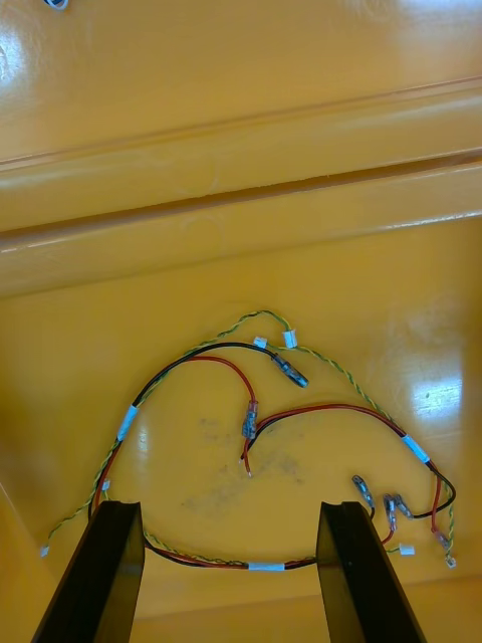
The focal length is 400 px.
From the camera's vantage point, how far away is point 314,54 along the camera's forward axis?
5.74 inches

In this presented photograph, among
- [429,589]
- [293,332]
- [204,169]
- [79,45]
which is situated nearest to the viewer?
[204,169]

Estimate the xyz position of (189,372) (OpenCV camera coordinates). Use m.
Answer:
(-0.022, 0.026, 0.200)

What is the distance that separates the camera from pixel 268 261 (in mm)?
178

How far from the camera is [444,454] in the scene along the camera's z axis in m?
0.229

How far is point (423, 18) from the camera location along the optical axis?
14.3 cm

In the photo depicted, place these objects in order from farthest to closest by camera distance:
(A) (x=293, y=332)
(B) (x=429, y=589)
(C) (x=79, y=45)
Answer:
1. (B) (x=429, y=589)
2. (A) (x=293, y=332)
3. (C) (x=79, y=45)

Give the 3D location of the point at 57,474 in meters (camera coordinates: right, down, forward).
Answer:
(-0.100, 0.088, 0.226)

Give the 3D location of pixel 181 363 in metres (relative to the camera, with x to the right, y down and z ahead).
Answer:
(-0.025, 0.021, 0.197)

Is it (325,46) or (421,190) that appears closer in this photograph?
(421,190)

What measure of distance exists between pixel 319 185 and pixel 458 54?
0.099 meters

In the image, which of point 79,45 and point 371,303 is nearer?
point 79,45

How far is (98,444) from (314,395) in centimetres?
12.0

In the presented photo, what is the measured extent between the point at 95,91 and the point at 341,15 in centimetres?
9.4

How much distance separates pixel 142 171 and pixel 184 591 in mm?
283

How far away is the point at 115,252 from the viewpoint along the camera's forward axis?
110 mm

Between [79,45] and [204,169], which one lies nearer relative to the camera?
[204,169]

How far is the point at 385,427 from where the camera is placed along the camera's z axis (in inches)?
8.60

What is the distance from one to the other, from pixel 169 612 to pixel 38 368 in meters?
0.211

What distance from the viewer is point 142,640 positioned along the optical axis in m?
0.275

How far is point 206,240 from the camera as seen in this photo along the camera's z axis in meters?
0.109

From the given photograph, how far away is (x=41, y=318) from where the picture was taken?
18.6 centimetres
